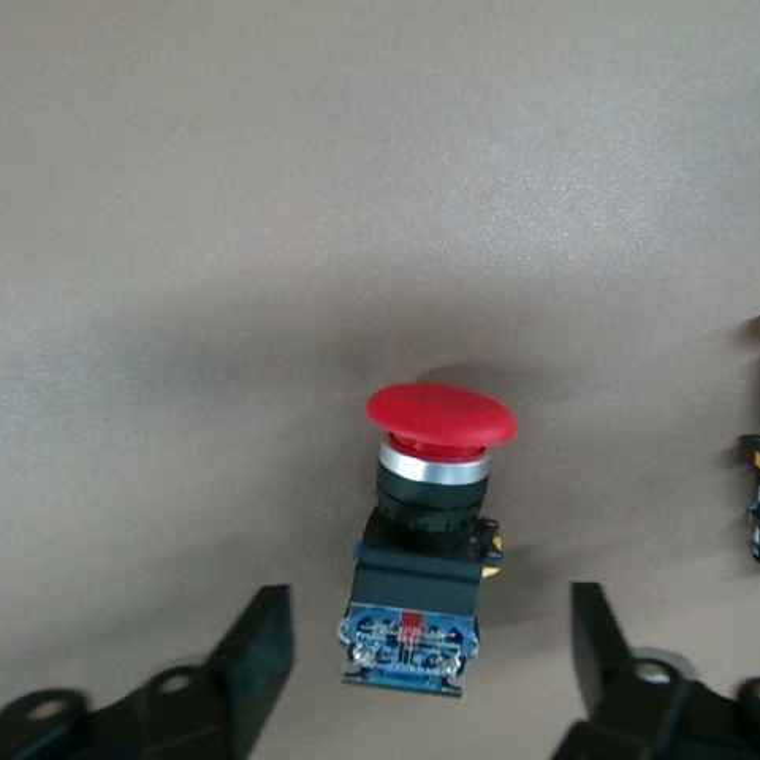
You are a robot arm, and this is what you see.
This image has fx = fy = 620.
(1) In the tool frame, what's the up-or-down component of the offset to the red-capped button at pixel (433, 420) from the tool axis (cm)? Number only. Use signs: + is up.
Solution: 5.2
